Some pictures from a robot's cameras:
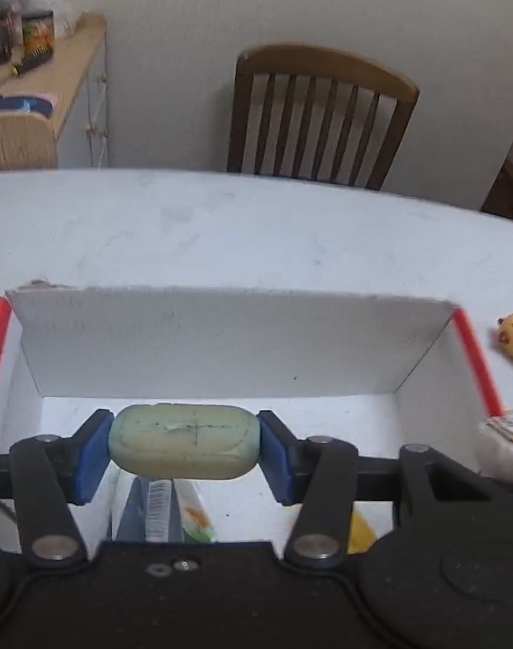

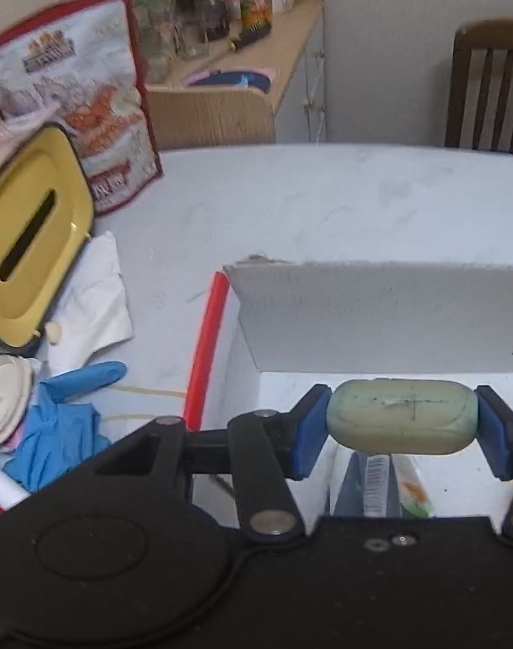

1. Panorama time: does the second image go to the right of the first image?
No.
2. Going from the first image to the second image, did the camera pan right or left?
Left.
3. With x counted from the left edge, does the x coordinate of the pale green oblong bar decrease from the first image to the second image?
No.
